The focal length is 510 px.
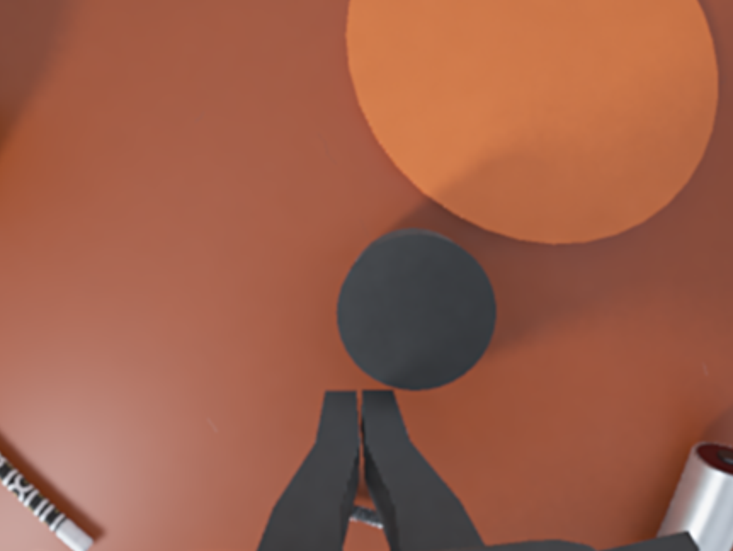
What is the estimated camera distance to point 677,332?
12.7 centimetres

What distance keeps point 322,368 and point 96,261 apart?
2.89 inches

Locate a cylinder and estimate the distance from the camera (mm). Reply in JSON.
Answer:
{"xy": [415, 310], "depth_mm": 106}

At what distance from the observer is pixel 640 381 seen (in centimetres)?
13.0

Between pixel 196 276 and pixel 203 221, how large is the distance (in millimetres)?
15

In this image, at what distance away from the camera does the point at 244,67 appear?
12.3 centimetres

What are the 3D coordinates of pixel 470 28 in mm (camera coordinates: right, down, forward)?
(26, -62, 115)

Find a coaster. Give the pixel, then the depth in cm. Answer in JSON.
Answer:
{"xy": [533, 65], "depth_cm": 11.6}

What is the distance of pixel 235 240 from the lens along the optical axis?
0.130m

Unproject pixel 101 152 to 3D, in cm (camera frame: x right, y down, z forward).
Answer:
(-7.6, -3.6, 12.8)

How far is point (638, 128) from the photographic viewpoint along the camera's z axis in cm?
11.6

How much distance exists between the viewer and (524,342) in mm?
130

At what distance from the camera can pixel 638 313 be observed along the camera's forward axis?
127 millimetres

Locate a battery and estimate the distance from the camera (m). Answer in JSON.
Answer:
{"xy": [710, 514], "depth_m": 0.111}

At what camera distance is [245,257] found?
0.131m

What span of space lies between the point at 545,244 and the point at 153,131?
109 mm
